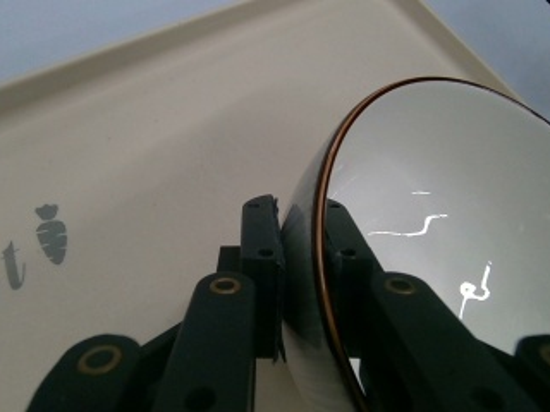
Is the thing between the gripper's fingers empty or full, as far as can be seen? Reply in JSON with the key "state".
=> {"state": "empty"}
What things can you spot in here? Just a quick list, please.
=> Black gripper, white bowl, cream tray
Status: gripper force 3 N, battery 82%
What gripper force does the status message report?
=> 3 N
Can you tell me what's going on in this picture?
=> A dark robotic gripper is pinching the brown-rimmed edge of a shiny white bowl over a cream-coloured tray with a small grey printed design.
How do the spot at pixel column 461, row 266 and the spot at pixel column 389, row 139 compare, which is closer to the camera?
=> spot at pixel column 389, row 139
